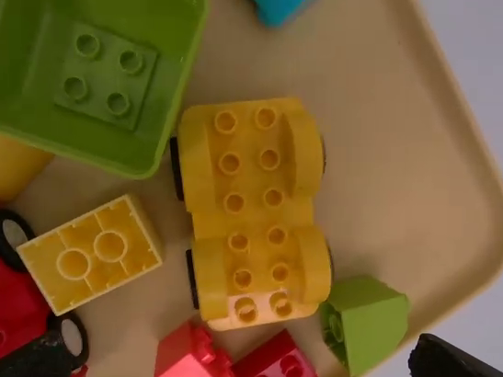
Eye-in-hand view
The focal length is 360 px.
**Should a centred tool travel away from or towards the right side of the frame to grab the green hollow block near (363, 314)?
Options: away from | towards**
towards

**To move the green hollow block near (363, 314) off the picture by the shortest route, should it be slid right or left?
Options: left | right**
right

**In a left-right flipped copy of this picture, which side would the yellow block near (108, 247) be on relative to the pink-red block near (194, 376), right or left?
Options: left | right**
right

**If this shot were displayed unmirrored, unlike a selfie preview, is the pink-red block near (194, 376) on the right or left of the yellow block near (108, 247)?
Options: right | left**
right

